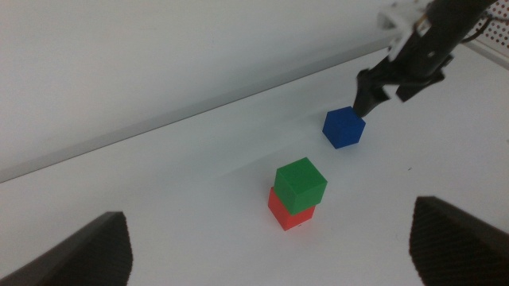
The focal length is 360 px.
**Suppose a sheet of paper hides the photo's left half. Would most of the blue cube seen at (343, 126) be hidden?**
no

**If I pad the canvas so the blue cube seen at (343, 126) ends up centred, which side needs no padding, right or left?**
left

